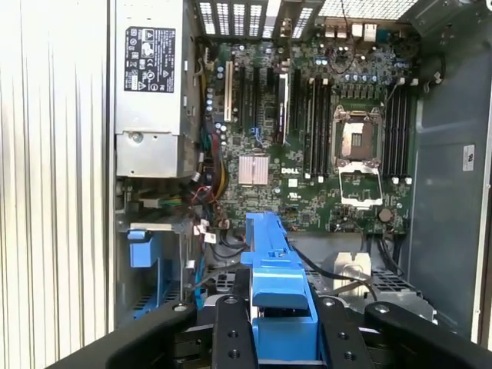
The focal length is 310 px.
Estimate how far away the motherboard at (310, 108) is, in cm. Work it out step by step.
Physical size ≈ 29.6 cm
Endpoints: (308, 231), (312, 38)
Apparent size = √((312 - 308)² + (231 - 38)²) = 193 px
Depth = focal length · physical size / apparent size = 310 · 29.6 / 193 = 47.5 cm
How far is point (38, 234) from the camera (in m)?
0.499
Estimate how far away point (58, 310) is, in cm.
50.7
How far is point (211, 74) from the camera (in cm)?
45.6
